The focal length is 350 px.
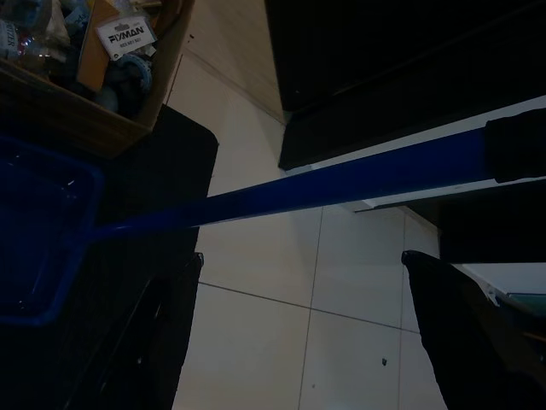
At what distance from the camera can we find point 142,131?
1.582ft

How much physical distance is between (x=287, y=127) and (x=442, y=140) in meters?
0.828

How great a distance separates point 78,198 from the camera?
540 mm

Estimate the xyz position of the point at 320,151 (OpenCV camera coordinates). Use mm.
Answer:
(123, -110, 828)

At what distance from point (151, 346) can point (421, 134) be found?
2.353ft

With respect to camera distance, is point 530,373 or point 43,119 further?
point 43,119

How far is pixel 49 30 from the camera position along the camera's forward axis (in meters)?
0.471

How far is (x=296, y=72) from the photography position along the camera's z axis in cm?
90.6

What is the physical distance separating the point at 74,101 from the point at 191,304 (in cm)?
42.5

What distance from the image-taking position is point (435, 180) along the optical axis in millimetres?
124

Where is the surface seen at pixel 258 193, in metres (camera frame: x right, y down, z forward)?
(-0.006, -0.002, 0.190)

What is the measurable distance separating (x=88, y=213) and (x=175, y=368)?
1.621ft

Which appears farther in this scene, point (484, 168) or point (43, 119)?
point (43, 119)

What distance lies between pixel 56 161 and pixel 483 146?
55.4 centimetres

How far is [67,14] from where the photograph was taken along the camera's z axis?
1.688 ft

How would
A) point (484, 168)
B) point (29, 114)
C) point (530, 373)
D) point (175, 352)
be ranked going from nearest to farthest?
point (530, 373) → point (175, 352) → point (484, 168) → point (29, 114)

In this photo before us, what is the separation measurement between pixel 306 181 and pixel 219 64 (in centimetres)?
75.2

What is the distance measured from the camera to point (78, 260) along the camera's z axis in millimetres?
477

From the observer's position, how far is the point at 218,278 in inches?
29.76

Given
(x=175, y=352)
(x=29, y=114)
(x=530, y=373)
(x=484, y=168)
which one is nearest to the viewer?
(x=530, y=373)

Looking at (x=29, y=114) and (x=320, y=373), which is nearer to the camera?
(x=29, y=114)

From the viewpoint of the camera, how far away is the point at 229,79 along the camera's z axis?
846 mm

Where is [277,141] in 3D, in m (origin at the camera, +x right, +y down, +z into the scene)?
(0.022, -0.150, 0.920)
